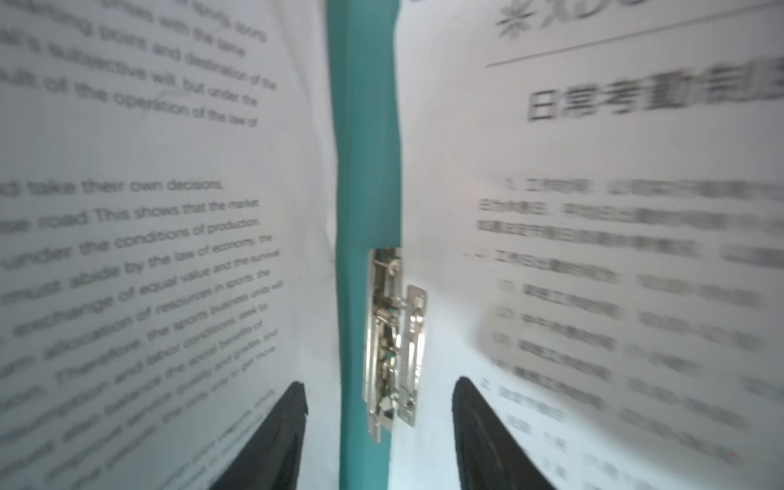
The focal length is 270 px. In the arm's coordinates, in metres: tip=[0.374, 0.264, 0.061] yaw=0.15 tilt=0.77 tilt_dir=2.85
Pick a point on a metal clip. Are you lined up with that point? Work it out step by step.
Metal clip: pixel (396, 315)
Going straight down, the gripper lands at: (430, 345)
Offset right in the image ≈ -0.020 m
Offset up in the image ≈ 0.008 m
Image right, in the arm's axes = (cos(yaw), sin(yaw)) = (cos(0.15), sin(0.15)) = (0.989, 0.149)
Image up, in the arm's axes = (-sin(yaw), cos(yaw)) = (-0.149, 0.989)
Move = offset right * image right + offset up * image up = -0.020 * (0.989, 0.149) + 0.008 * (-0.149, 0.989) = (-0.021, 0.005) m
New position = tip + move = (0.374, 0.264) + (-0.021, 0.005) = (0.353, 0.269) m
Distance to move = sqrt((-0.021)^2 + 0.005^2) = 0.022 m
Lined up (within 0.02 m)? 0.022 >= 0.02, so no
